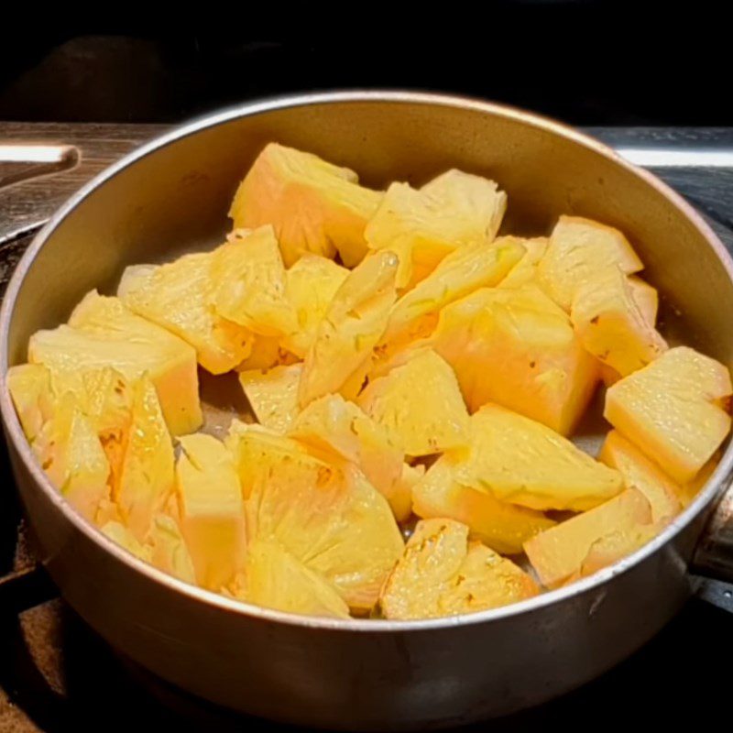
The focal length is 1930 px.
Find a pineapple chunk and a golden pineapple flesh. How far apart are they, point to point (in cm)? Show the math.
Pineapple chunk: at (316, 512), depth ≈ 48.4 cm
Golden pineapple flesh: at (531, 464), depth ≈ 50.4 cm
Difference in the image plane ≈ 5.7 cm
Depth difference = 50.4 - 48.4 = 2.0 cm
Distance = √(difference in the image plane² + depth difference²) = √(5.7² + 2.0²) = 6.0 cm
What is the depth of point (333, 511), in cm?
48.5
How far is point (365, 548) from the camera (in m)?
0.48
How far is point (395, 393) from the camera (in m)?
0.52
